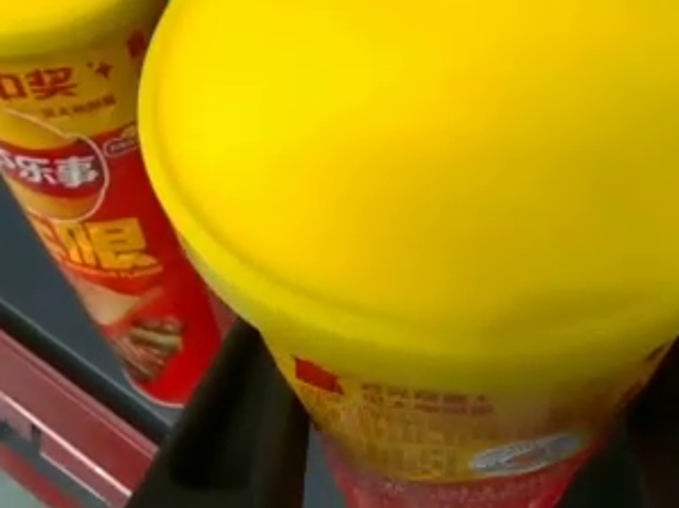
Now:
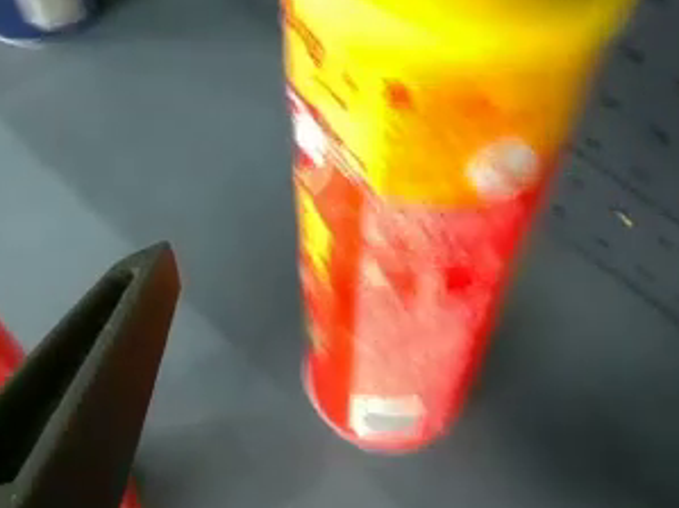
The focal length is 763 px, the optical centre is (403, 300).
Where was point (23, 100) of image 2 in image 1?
hidden
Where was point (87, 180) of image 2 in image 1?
hidden
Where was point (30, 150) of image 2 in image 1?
hidden
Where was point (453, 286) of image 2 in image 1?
moved
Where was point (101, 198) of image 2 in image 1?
hidden
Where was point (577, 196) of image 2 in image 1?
hidden
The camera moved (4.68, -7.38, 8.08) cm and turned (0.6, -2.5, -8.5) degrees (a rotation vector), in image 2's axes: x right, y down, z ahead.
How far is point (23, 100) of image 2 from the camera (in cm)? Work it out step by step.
Match in image 1: hidden, so can't triangulate
Depth by eye ≈ 40.5 cm
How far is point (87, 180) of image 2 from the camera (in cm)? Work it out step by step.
Match in image 1: hidden, so can't triangulate
Depth by eye ≈ 38.0 cm
